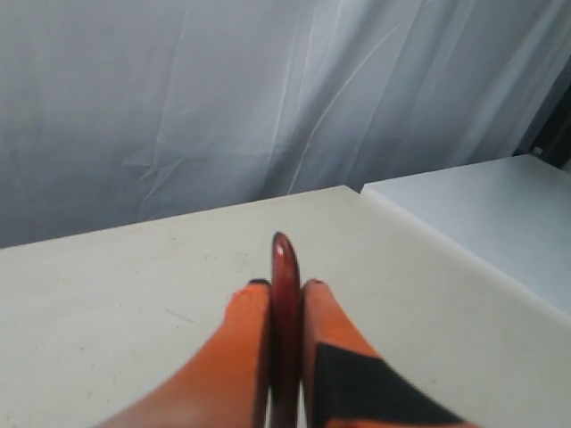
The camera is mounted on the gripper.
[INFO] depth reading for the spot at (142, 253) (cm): 43.2
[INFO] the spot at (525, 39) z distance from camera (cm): 120.2
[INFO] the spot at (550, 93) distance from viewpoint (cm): 155.7
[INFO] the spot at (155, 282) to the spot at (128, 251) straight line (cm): 5.1
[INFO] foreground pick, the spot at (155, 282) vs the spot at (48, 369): spot at (48, 369)
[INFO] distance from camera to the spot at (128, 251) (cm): 42.8
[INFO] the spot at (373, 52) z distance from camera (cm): 78.6
